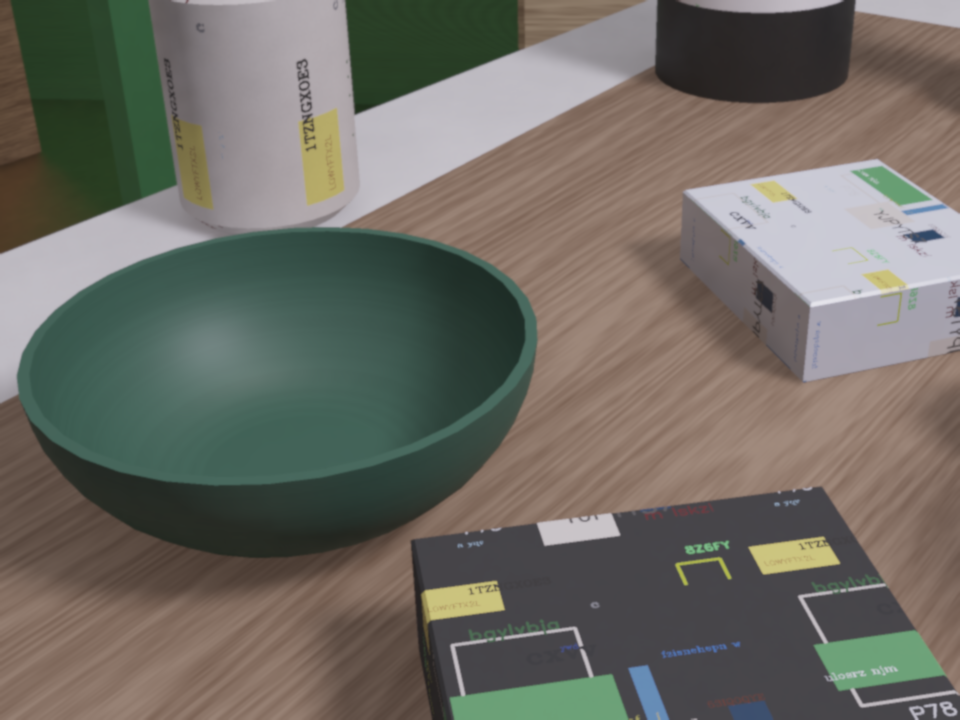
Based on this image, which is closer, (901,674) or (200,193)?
(901,674)

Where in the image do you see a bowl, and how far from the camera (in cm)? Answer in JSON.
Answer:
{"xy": [281, 386], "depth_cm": 39.9}

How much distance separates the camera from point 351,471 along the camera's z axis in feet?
0.971

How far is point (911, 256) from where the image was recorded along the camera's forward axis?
41.2 cm

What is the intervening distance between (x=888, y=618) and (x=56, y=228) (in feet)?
8.843

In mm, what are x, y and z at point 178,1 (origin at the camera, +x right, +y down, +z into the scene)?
(-100, -119, 460)

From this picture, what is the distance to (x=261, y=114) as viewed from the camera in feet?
1.557

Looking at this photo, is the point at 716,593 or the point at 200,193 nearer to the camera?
the point at 716,593

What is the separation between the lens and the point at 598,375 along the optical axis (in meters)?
0.411

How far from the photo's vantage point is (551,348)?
0.426 metres

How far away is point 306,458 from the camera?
0.371 m

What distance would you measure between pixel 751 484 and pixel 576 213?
17.6cm

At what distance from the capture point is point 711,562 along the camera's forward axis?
284 mm

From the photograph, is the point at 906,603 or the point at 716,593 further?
the point at 906,603

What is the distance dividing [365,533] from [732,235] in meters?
0.174

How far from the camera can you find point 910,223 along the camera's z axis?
43.2cm

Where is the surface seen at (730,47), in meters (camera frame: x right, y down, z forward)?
(0.107, -0.134, 0.594)

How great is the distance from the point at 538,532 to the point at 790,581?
0.053 meters
